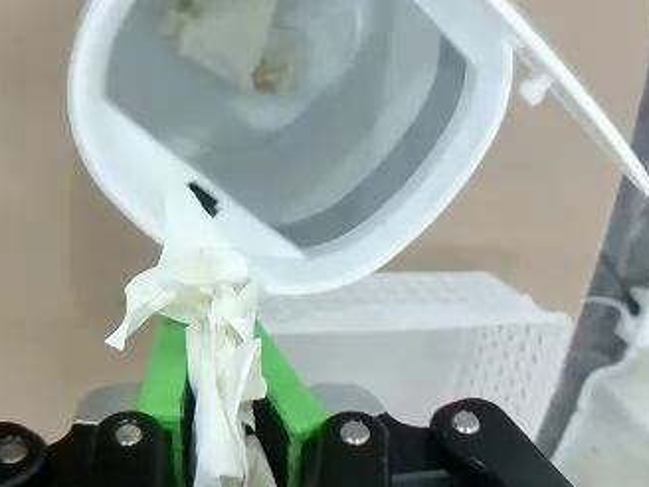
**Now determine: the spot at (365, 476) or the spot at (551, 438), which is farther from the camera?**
spot at (551, 438)

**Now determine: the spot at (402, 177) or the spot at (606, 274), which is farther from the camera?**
spot at (606, 274)

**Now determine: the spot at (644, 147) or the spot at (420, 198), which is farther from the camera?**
spot at (644, 147)

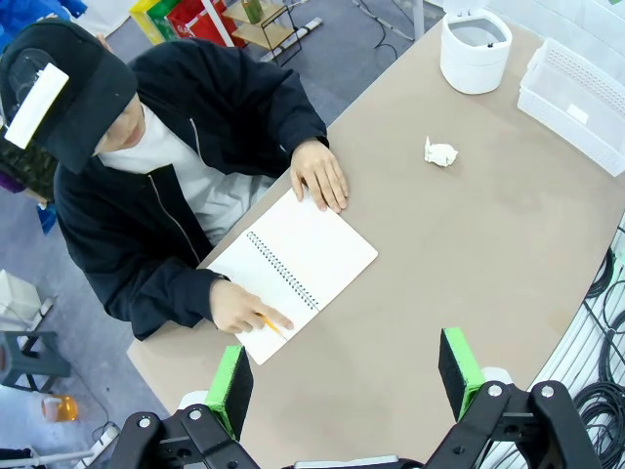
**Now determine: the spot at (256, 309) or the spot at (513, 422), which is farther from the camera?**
spot at (256, 309)

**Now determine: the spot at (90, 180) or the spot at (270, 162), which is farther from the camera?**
spot at (270, 162)

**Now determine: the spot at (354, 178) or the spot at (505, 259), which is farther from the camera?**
spot at (354, 178)

